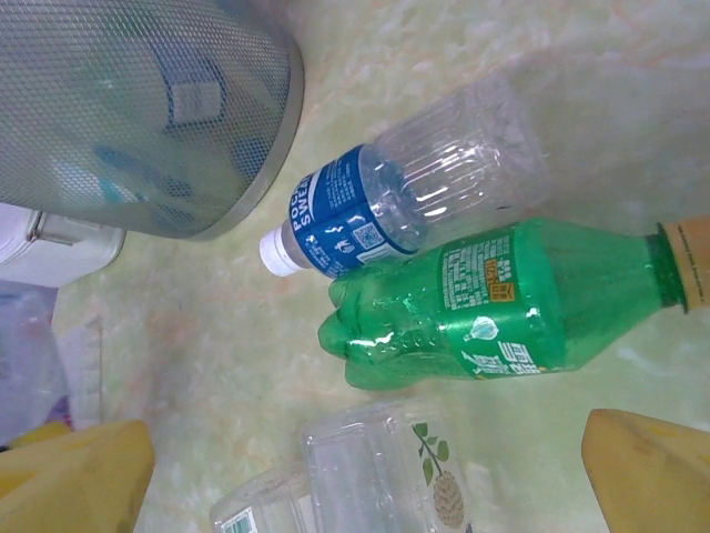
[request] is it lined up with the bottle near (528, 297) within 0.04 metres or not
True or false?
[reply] False.
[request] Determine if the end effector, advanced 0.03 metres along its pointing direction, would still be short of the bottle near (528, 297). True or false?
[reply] True.
